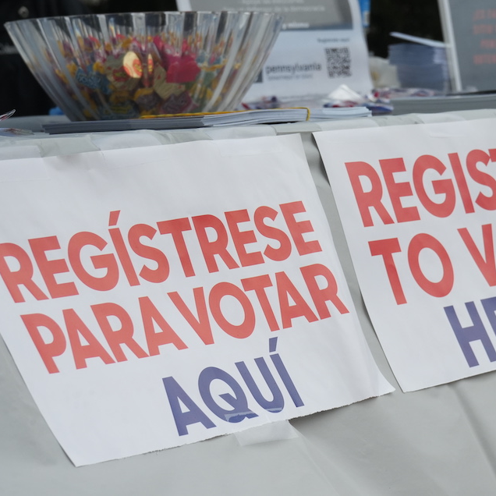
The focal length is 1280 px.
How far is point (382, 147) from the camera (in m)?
1.25
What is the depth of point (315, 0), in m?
1.68
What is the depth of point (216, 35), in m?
1.30
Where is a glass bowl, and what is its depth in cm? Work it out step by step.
Pixel: (146, 59)
Endpoints: (26, 64), (267, 55)
Size in the image = √((267 - 26)² + (64 - 55)²) = 241 px
Actual size ≈ 24.0 cm
Depth = focal length × actual size / size in the image = 1280 × 24.0 / 241 = 127.5 cm
